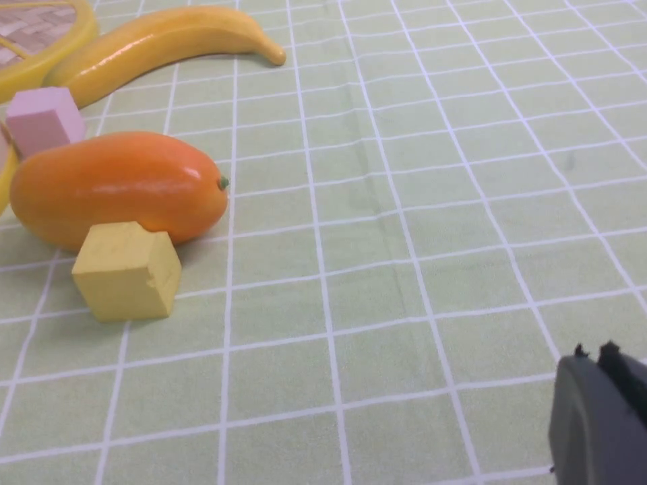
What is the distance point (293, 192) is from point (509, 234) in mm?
128

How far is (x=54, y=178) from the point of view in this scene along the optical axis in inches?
12.12

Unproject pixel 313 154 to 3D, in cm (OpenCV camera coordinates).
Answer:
(-0.6, -5.6, 39.2)

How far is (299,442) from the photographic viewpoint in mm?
234

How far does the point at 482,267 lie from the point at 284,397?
119mm

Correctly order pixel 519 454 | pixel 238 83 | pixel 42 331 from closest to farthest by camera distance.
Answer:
pixel 519 454, pixel 42 331, pixel 238 83

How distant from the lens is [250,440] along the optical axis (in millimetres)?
237

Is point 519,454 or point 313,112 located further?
point 313,112

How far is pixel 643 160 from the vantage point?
339 millimetres

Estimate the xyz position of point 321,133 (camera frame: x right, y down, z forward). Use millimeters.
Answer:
(-1, -73, 409)

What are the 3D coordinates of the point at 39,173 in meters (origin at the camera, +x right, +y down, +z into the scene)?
(-0.141, -0.034, 0.314)

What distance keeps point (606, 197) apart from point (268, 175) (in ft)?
0.642

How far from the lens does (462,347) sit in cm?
26.6

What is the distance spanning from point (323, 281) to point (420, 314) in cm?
5.3

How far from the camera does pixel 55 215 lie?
12.14 inches

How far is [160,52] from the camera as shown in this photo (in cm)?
48.8

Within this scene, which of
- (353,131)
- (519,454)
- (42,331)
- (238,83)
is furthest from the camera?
(238,83)

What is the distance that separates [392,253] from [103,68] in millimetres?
283

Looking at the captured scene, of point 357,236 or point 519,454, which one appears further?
point 357,236

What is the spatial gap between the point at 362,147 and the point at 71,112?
195 mm

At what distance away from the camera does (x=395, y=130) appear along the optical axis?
40.1 centimetres

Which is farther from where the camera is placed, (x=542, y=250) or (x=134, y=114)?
(x=134, y=114)

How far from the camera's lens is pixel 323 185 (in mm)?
367
